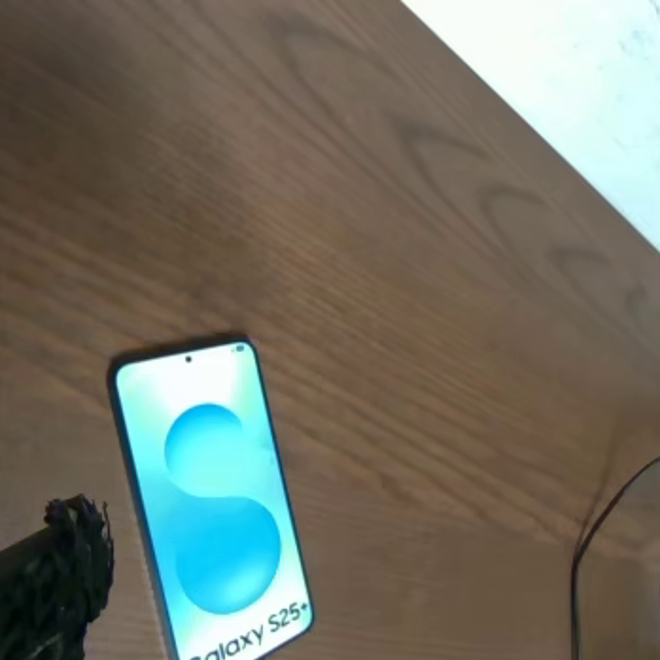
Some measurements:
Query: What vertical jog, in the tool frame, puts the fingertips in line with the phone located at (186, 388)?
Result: Down 7.8 centimeters.
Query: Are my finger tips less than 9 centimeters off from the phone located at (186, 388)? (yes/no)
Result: No.
